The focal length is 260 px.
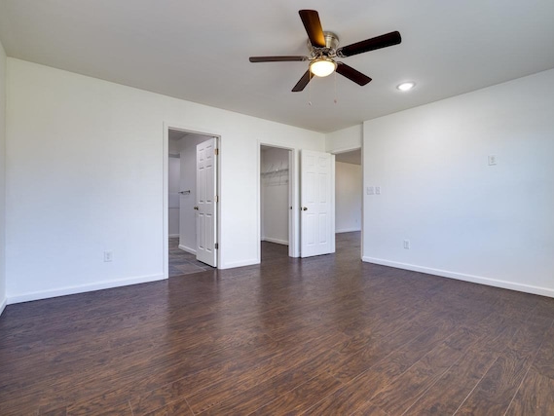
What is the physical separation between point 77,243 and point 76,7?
2250mm

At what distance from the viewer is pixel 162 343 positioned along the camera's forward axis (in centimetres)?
198

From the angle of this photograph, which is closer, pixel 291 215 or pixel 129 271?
pixel 129 271

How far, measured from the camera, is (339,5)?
6.29 feet

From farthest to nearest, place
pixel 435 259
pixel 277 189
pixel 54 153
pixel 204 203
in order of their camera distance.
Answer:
pixel 277 189 > pixel 204 203 > pixel 435 259 > pixel 54 153

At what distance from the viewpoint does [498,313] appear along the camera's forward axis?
2385mm

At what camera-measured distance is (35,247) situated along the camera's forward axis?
2836 millimetres

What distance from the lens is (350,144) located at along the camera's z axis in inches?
195

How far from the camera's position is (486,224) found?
10.5 ft

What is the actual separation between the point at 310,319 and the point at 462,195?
2.68 metres

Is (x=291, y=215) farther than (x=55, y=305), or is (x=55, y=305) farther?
(x=291, y=215)

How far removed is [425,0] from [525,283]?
3.13m

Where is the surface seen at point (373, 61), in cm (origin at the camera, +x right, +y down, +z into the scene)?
(97, -147, 262)

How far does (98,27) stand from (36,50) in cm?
88

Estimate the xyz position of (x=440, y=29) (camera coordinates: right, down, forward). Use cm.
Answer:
(136, -147, 213)

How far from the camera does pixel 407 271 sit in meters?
3.93

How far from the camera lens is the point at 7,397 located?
1.46 m

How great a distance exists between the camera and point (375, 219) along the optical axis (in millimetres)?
4453

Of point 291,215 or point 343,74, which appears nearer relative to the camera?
point 343,74

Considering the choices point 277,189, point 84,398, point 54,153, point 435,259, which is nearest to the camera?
point 84,398

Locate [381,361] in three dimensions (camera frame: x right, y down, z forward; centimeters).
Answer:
(68, 100, 169)

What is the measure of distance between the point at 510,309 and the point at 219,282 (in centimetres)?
317

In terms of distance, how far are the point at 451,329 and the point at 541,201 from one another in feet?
6.46
